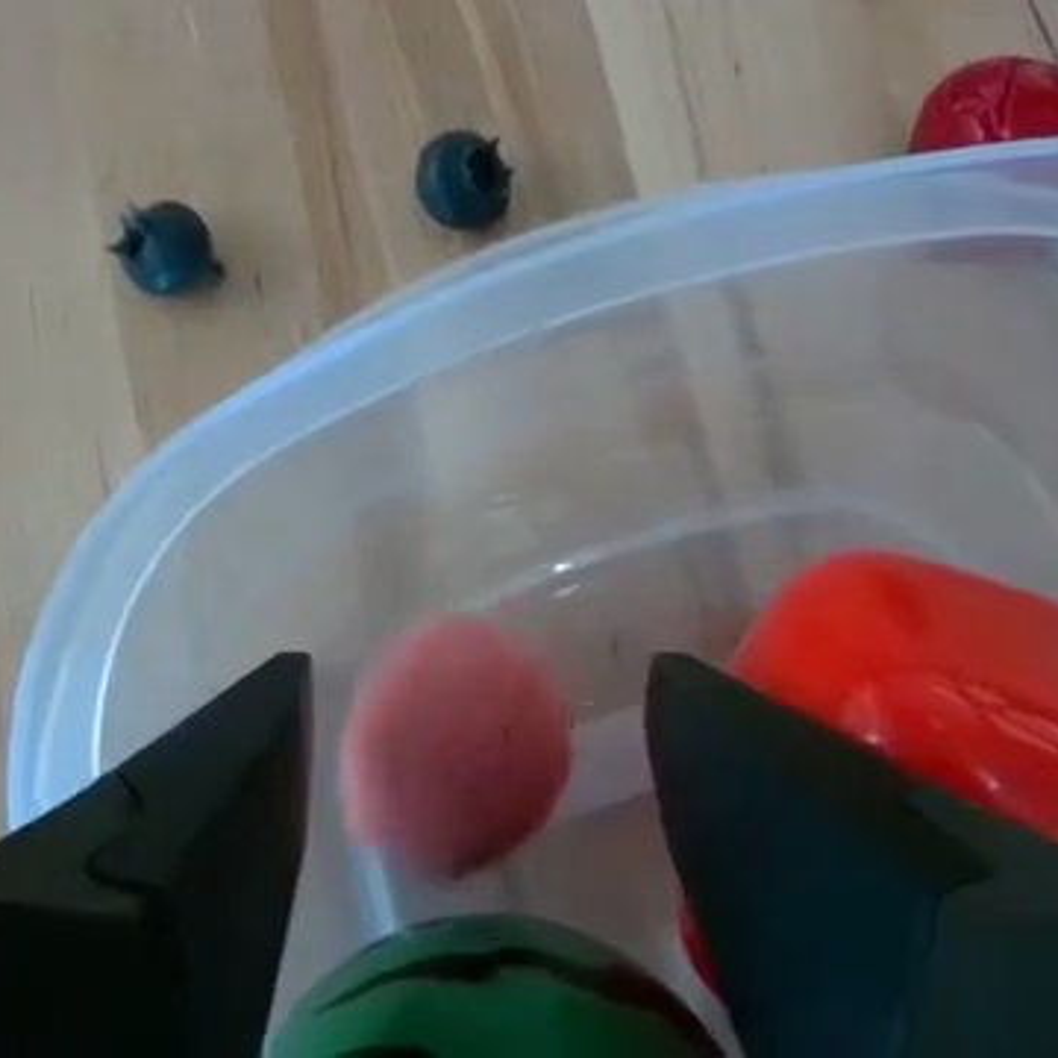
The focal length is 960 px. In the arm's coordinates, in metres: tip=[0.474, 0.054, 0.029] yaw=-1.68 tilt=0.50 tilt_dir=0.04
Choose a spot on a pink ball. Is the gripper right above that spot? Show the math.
Pink ball: pixel (454, 745)
Where the gripper would land: (500, 699)
Offset right in the picture ≈ -0.006 m
Offset up in the picture ≈ -0.007 m
Picture right, in the arm's axes = (cos(yaw), sin(yaw)) = (cos(-1.68), sin(-1.68)) = (-0.109, -0.994)
Picture up, in the arm's axes = (-sin(yaw), cos(yaw)) = (0.994, -0.109)
Move = offset right * picture right + offset up * picture up = -0.006 * (-0.109, -0.994) + (-0.007) * (0.994, -0.109) = (-0.006, 0.007) m
Goal = tip + move = (0.474, 0.054) + (-0.006, 0.007) = (0.468, 0.061) m
Length of the move = sqrt((-0.006)^2 + 0.007^2) = 0.009 m
Lined up (within 0.02 m)? 0.009 < 0.02, so yes
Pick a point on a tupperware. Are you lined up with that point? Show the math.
Tupperware: pixel (345, 468)
Where the gripper would land: (500, 699)
Offset right in the picture ≈ -0.023 m
Offset up in the picture ≈ 0.035 m
Picture right, in the arm's axes = (cos(yaw), sin(yaw)) = (cos(-1.68), sin(-1.68)) = (-0.109, -0.994)
Picture up, in the arm's axes = (-sin(yaw), cos(yaw)) = (0.994, -0.109)
Move = offset right * picture right + offset up * picture up = -0.023 * (-0.109, -0.994) + 0.035 * (0.994, -0.109) = (0.037, 0.019) m
Goal = tip + move = (0.474, 0.054) + (0.037, 0.019) = (0.511, 0.073) m
Length of the move = sqrt(0.037^2 + 0.019^2) = 0.042 m
Lined up (within 0.02 m)? 0.042 >= 0.02, so no
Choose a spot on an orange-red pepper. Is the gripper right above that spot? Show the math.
Orange-red pepper: pixel (965, 706)
Where the gripper would land: (500, 699)
Offset right in the picture ≈ 0.041 m
Offset up in the picture ≈ -0.001 m
Picture right, in the arm's axes = (cos(yaw), sin(yaw)) = (cos(-1.68), sin(-1.68)) = (-0.109, -0.994)
Picture up, in the arm's axes = (-sin(yaw), cos(yaw)) = (0.994, -0.109)
Move = offset right * picture right + offset up * picture up = 0.041 * (-0.109, -0.994) + (-0.001) * (0.994, -0.109) = (-0.005, -0.041) m
Goal = tip + move = (0.474, 0.054) + (-0.005, -0.041) = (0.469, 0.013) m
Length of the move = sqrt((-0.005)^2 + (-0.041)^2) = 0.041 m
Lined up (within 0.02 m)? 0.041 >= 0.02, so no
